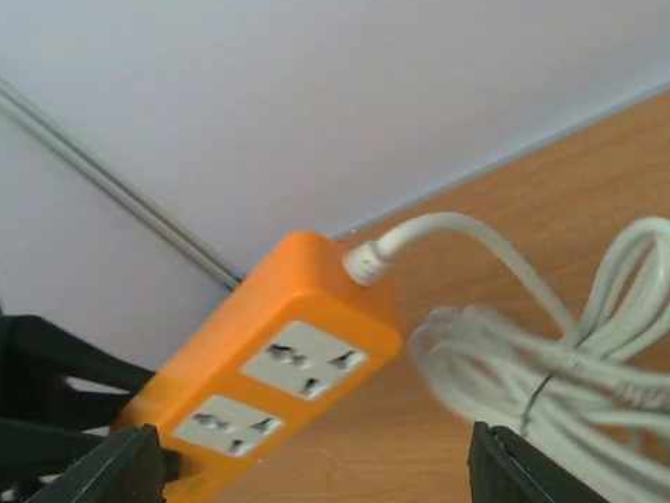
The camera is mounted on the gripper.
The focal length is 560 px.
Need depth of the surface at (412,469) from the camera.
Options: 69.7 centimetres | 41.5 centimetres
41.5 centimetres
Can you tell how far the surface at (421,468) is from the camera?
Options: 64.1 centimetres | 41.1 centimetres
41.1 centimetres
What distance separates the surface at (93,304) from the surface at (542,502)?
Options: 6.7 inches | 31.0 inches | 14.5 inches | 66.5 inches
31.0 inches
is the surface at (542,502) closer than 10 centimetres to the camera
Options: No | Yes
Yes
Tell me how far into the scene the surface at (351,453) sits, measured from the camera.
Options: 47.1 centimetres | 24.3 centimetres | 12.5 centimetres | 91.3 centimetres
47.1 centimetres
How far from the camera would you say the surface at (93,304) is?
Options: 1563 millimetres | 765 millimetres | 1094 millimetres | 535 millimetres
765 millimetres
